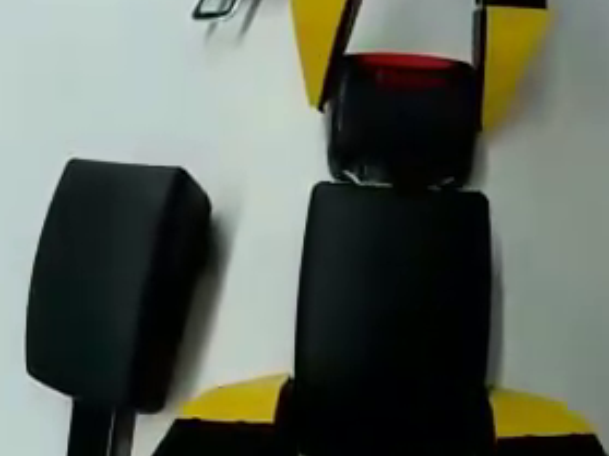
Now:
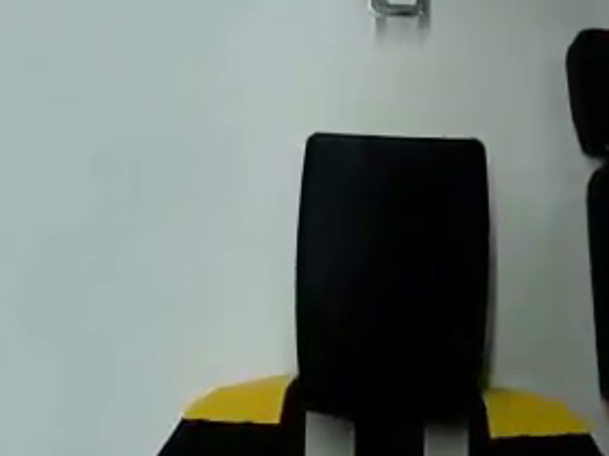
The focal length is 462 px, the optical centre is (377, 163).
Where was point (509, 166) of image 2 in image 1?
[260, 200]
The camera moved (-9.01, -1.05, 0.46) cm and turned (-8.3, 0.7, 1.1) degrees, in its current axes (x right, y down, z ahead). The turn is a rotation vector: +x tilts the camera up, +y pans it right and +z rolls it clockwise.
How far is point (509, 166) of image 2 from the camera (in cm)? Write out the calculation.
In image 1: (260, 200)
Lens distortion: small
Without the rotation = (260, 200) rotated by (8.3, -0.7, -1.1) degrees = (254, 135)
Disparity in x = 254 - 509 = -255 px
Pixels from centre = 254 - 377 = -123 px
Depth = (focal length * move right - pixels from centre * move ahead) / disparity = (462 * (-9.01) - (-123) * 0.46) / (-255) = (-4162.62 - (-56.58)) / (-255) = -4106.04 / (-255) = 16.1 cm
